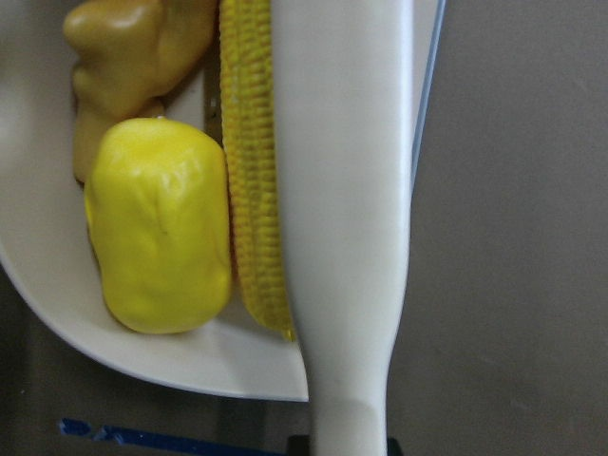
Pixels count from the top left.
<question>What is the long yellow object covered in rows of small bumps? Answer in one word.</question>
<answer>Corn</answer>
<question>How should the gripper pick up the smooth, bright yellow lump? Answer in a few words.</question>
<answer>Grip gently across its narrower sides.</answer>
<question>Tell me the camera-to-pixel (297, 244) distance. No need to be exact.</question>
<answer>110 millimeters</answer>
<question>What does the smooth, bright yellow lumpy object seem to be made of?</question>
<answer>It seems to be made of shiny plastic.</answer>
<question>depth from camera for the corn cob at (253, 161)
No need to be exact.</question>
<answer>149 millimeters</answer>
